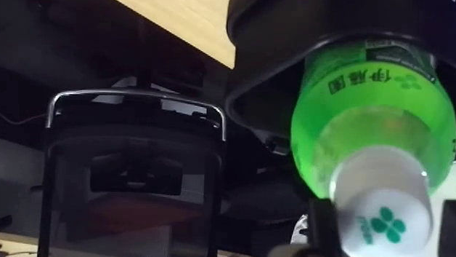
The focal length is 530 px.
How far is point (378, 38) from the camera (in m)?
0.22
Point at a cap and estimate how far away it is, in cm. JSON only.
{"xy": [379, 183], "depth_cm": 15.8}
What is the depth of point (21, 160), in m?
2.51
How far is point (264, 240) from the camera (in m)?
2.79
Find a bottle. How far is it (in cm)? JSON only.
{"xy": [372, 121], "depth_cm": 18.3}
